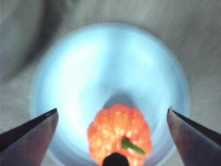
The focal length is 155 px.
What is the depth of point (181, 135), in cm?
11.0
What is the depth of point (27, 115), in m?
0.23
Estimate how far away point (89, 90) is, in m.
0.22
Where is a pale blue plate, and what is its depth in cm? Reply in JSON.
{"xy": [69, 86], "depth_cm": 22.1}
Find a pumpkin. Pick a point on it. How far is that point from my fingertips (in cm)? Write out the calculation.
Where the fingertips would meet: pixel (113, 112), depth ≈ 13.4 cm
Pumpkin: pixel (119, 132), depth ≈ 17.1 cm
Forward = object depth − fingertip depth = 17.1 − 13.4 = 3.7 cm
Right of the fingertips ≈ 0.7 cm
Down from the fingertips ≈ 3.0 cm
Distance = √(forward² + right² + down²) = √(3.7² + 0.7² + 3.0²) = 4.8 cm
